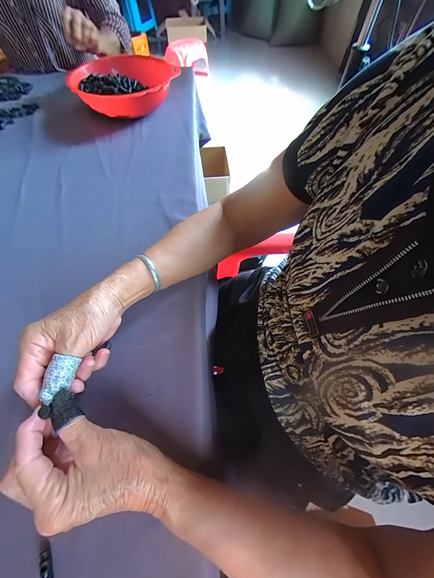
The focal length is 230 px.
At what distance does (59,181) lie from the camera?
0.453 metres

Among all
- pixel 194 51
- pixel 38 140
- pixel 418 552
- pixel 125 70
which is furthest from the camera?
pixel 194 51

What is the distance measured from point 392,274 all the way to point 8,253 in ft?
1.789

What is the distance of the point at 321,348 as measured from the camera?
211mm

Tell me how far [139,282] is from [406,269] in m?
0.260

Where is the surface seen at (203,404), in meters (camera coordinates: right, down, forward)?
(-0.016, 0.140, 0.277)

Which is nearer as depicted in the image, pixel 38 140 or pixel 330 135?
pixel 330 135

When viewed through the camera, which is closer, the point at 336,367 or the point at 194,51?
the point at 336,367

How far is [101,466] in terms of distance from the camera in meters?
0.180

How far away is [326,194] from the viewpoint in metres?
0.222

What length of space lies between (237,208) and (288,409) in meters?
0.270

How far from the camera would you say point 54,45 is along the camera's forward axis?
663 mm

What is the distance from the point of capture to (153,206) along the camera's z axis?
430 millimetres

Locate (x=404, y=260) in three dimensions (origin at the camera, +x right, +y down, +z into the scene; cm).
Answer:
(12.8, -1.9, 15.6)

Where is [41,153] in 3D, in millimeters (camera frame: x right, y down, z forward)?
(-381, -295, 497)

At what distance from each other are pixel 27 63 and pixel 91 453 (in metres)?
1.085

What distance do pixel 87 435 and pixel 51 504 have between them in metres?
0.043

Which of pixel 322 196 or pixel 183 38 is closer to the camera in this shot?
pixel 322 196

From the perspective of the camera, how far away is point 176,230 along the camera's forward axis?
32.5cm

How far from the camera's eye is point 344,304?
19.2cm

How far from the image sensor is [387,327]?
0.161m

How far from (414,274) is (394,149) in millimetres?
94

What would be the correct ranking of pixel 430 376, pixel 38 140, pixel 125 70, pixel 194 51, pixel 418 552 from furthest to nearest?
1. pixel 194 51
2. pixel 125 70
3. pixel 38 140
4. pixel 418 552
5. pixel 430 376
